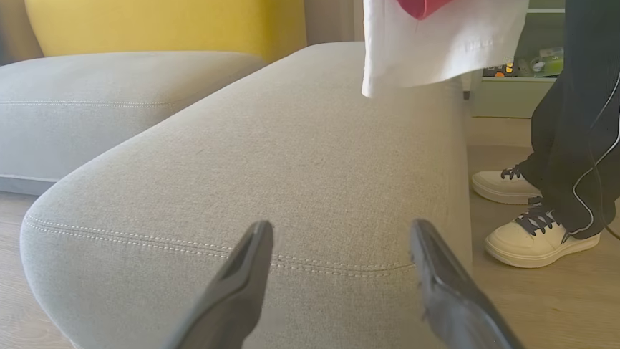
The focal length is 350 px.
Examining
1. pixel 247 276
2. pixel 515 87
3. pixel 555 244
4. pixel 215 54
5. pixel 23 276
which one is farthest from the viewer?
pixel 515 87

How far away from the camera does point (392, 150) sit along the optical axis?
0.44m

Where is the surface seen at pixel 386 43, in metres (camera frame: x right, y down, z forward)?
(0.043, -0.074, 0.199)

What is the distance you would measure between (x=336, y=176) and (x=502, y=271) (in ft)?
1.79

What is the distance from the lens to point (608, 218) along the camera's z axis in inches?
25.65

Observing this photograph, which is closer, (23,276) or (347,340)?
(347,340)

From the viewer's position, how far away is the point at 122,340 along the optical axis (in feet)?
1.48

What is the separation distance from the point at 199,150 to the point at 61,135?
2.193ft

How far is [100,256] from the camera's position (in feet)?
1.32

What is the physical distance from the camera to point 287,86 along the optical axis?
698 millimetres

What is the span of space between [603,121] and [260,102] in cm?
58.8

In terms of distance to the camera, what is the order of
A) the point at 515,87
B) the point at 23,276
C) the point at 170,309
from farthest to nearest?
1. the point at 515,87
2. the point at 23,276
3. the point at 170,309

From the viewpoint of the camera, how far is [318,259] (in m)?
0.32

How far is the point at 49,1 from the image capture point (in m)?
1.37

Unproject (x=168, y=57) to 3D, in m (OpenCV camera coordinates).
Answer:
(-0.407, -0.338, 1.079)

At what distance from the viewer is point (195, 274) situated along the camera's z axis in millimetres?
362

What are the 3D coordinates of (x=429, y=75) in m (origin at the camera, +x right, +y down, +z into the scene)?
(0.073, -0.061, 0.212)

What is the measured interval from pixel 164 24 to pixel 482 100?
1.28m

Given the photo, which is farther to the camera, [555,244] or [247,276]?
[555,244]

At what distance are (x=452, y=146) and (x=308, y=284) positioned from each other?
0.31m

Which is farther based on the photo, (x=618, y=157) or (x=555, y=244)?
(x=555, y=244)

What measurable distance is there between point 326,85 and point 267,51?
61.0cm

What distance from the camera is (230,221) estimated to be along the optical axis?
14.46 inches
